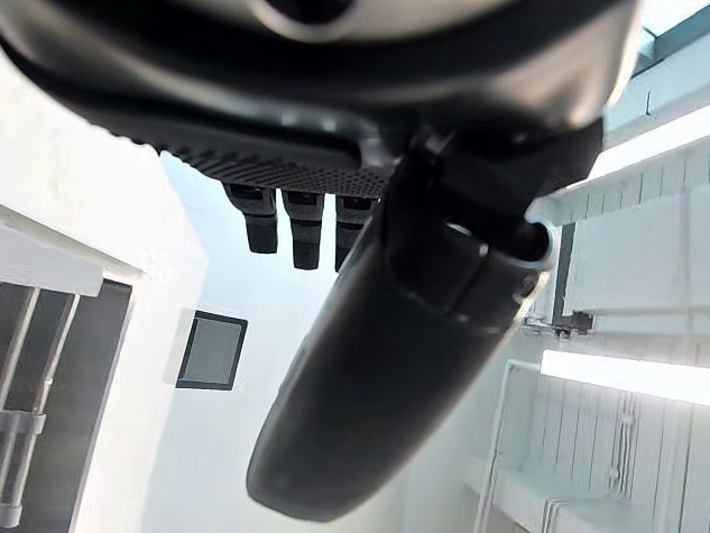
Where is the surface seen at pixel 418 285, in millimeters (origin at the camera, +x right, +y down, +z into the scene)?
(11, 3, 58)

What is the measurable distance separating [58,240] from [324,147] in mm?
318

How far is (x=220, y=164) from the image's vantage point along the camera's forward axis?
79 millimetres

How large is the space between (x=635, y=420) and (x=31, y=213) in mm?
2869

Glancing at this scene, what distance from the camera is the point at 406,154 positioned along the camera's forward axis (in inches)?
2.39

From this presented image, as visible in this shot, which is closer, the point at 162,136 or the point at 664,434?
the point at 162,136

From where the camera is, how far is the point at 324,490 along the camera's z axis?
0.073 m

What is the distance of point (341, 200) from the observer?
4.87 inches

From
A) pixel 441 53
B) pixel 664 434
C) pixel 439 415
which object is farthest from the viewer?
pixel 664 434

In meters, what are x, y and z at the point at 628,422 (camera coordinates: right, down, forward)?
(1.762, 1.003, 2.078)

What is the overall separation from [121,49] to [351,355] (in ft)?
0.189

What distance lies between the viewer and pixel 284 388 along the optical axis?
74 mm

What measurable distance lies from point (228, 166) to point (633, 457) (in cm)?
286.8

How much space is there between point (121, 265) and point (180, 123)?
18.07 inches

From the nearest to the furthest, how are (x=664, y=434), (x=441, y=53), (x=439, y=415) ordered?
(x=441, y=53), (x=439, y=415), (x=664, y=434)

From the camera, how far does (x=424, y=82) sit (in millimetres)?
50

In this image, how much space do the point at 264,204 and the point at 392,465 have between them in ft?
0.326

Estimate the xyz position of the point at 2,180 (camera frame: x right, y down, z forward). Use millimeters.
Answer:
(-199, -49, 199)

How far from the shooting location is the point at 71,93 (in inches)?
2.14

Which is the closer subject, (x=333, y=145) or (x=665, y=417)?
(x=333, y=145)

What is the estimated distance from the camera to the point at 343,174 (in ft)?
0.257

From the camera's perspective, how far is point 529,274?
0.056m
